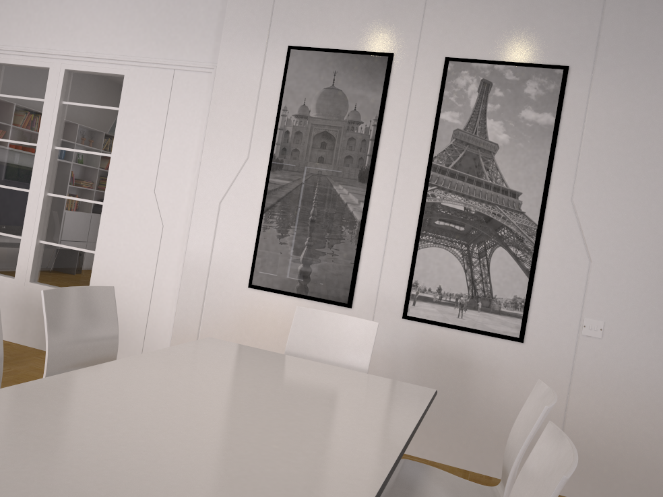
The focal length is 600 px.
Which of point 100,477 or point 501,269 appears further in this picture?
point 501,269

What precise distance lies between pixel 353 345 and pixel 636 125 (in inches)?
86.9

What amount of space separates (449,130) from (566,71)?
814mm

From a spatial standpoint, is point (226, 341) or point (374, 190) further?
point (374, 190)

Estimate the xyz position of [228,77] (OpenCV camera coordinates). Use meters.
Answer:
(-0.77, -1.28, 4.44)

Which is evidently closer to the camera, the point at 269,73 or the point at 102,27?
the point at 269,73

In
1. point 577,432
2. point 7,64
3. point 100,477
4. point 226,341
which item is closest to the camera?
point 100,477

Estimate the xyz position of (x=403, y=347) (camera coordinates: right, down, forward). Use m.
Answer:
(0.49, 0.66, 4.01)

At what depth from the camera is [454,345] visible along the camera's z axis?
12.9 ft

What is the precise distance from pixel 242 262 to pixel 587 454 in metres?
2.59

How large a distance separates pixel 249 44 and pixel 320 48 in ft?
1.83

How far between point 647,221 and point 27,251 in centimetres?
476

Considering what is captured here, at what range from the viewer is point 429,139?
13.1 feet

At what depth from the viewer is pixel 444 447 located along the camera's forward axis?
3925 millimetres

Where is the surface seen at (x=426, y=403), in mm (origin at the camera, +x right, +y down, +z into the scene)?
(401, 653, 2527)

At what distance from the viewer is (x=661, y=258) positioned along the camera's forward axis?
3.58 metres

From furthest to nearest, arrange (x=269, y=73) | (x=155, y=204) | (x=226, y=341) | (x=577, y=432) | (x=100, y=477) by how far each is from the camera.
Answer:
1. (x=155, y=204)
2. (x=269, y=73)
3. (x=577, y=432)
4. (x=226, y=341)
5. (x=100, y=477)

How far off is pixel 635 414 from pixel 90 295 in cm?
316

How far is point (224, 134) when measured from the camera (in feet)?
14.6

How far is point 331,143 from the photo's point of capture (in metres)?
4.18

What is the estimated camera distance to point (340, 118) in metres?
4.16

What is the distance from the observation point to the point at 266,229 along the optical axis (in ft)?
14.1

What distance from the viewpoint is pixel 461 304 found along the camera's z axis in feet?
12.8
